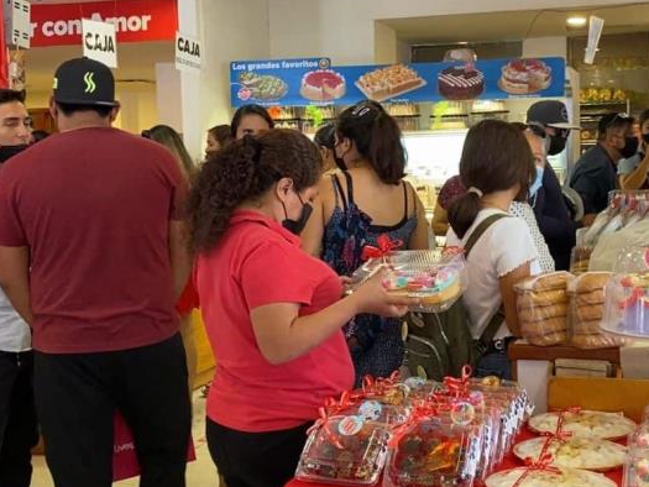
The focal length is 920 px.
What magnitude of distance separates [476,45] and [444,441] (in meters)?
11.3

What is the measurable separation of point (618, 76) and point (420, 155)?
499cm

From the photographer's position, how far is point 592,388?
241 centimetres

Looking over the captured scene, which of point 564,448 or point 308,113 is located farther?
point 308,113

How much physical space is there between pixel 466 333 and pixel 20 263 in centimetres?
141

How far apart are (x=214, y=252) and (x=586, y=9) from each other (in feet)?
27.9

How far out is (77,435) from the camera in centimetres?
290

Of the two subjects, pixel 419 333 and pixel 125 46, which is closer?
pixel 419 333

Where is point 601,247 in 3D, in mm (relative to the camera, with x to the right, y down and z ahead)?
(1059, 17, 3438)

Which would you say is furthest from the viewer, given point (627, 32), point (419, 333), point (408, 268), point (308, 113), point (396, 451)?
point (627, 32)

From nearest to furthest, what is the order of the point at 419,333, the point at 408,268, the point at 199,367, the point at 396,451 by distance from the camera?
the point at 396,451
the point at 408,268
the point at 419,333
the point at 199,367

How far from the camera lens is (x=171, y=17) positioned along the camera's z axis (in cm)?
1031

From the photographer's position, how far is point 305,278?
2126 millimetres

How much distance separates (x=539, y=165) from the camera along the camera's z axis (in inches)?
178

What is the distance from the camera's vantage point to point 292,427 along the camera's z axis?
7.23 feet

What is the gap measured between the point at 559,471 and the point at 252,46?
27.9 ft

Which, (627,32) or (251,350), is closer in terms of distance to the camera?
(251,350)

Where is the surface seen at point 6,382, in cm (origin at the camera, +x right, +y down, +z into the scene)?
(-116, 51, 347)

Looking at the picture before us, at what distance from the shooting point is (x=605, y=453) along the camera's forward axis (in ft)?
6.82

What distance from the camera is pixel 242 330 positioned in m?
2.19

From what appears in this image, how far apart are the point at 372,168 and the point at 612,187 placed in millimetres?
3436

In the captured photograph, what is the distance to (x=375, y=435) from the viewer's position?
199 cm

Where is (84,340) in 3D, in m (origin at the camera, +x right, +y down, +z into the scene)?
(-0.72, 0.29, 2.84)
